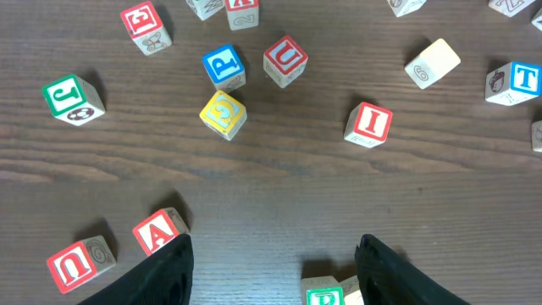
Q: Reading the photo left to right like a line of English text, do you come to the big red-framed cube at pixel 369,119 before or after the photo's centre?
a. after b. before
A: a.
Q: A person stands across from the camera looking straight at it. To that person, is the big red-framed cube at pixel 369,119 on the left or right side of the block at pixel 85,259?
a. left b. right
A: a.
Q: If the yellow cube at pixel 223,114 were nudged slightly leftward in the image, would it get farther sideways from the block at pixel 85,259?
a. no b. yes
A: a.
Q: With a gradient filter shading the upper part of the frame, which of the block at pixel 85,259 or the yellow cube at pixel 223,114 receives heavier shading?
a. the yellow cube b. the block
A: a.
